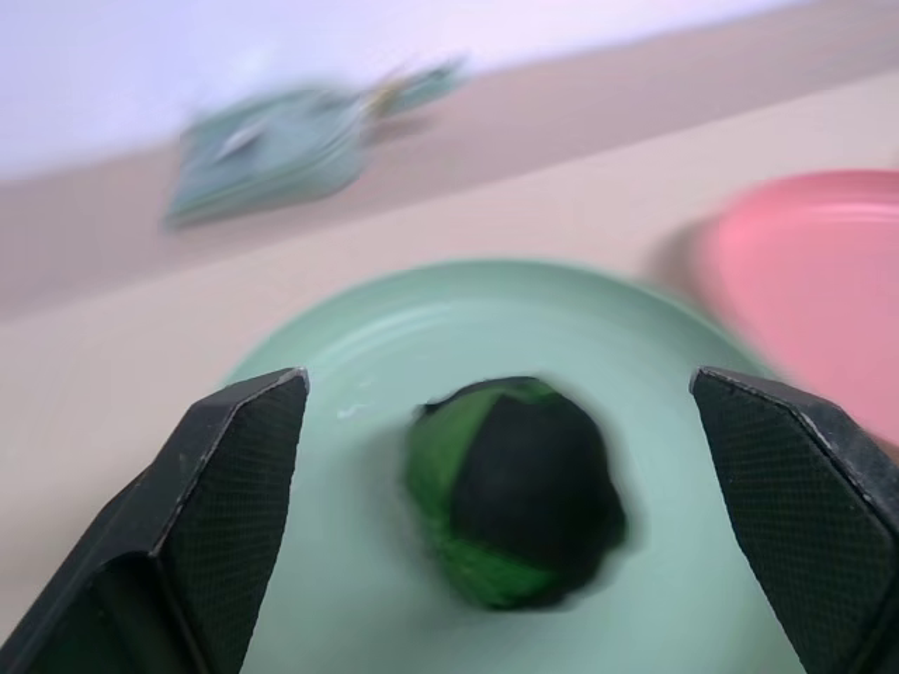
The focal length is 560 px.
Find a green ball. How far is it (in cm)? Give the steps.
Position in the image: (513, 494)
Edges: (474, 384), (558, 602)
Span in pixels = √((558 - 474)² + (602 - 384)²) = 234 px
Actual span ≈ 5.7 cm
Depth = focal length × actual span / span in pixels = 560 × 5.7 / 234 = 13.6 cm
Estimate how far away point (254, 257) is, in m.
0.292
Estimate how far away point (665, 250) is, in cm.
25.9
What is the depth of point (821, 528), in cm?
6.7
